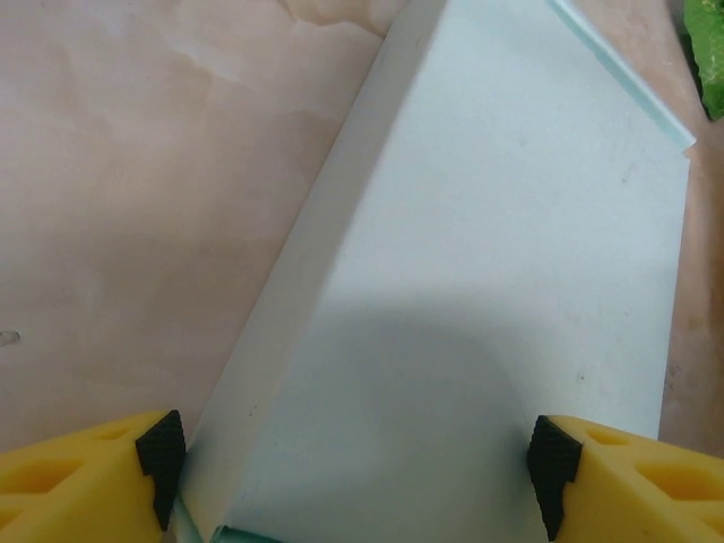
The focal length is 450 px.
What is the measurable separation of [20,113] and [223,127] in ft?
0.14

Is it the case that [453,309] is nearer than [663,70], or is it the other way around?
[453,309]

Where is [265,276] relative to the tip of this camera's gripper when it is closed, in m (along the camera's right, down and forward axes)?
(-0.023, -0.034, 0.020)

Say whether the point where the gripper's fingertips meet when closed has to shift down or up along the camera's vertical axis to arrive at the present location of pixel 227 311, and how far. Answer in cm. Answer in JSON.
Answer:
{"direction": "up", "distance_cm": 2.5}

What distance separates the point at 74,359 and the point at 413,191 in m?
0.08

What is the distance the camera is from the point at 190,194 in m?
0.11

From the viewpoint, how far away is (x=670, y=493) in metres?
0.07

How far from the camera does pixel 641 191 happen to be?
5.38 inches

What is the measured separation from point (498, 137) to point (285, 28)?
69 millimetres

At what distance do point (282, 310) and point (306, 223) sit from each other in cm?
2.7

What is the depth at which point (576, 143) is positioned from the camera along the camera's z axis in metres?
0.12

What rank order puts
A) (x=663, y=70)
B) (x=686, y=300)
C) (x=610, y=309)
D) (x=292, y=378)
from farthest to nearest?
(x=663, y=70), (x=686, y=300), (x=610, y=309), (x=292, y=378)

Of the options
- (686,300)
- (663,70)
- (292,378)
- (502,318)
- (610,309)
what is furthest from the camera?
(663,70)

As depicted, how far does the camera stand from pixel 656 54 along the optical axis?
23.5 cm

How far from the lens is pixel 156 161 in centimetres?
10.4

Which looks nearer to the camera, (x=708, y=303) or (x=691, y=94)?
(x=708, y=303)

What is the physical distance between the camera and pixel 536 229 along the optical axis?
0.11 meters

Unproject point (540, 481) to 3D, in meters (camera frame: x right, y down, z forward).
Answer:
(0.038, 0.042, 0.090)

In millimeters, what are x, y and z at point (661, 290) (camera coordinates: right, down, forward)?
(95, 5, 137)

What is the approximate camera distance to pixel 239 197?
11.3 cm

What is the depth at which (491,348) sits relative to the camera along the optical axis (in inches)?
3.82

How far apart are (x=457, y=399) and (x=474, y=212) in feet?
0.14

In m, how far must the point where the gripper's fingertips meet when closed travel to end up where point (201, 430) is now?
0.03

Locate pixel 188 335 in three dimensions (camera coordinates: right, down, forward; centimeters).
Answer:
(-3.8, 1.4, 10.2)

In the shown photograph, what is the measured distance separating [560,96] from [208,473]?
0.413 ft

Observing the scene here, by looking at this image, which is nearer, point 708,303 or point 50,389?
point 50,389

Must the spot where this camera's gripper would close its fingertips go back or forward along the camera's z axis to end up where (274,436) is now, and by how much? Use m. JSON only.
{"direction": "back", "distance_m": 0.022}
